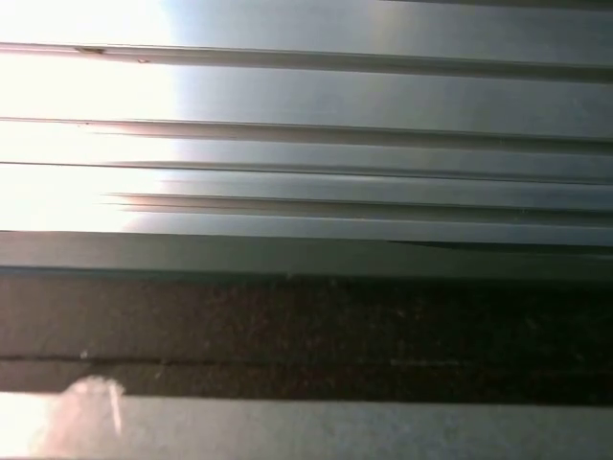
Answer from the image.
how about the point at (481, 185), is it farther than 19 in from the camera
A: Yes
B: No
B
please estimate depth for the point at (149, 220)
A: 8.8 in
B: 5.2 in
A
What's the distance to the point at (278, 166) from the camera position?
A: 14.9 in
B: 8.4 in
B
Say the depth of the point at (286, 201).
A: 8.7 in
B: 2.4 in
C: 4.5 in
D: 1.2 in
A
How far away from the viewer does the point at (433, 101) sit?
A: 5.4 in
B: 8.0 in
B
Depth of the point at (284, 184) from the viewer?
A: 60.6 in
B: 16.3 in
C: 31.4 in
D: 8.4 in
D
